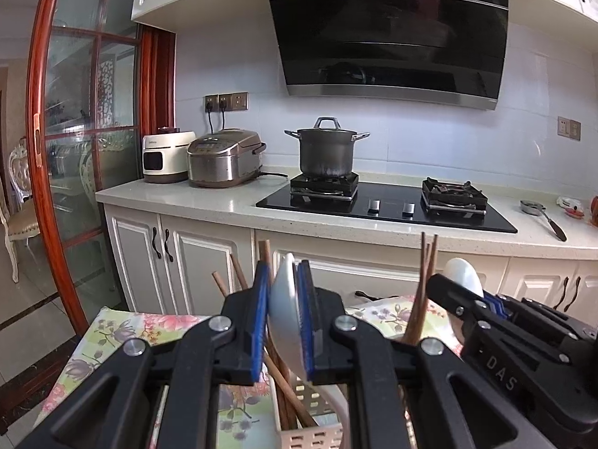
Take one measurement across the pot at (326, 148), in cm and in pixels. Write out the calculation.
Actual span ≈ 26.0 cm
Edges: (299, 158), (368, 133)
Apparent span = sqrt((368 - 299)^2 + (158 - 133)^2) = 73 px
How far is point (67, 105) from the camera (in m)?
0.960
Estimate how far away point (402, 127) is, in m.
1.116
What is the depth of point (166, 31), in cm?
130.5
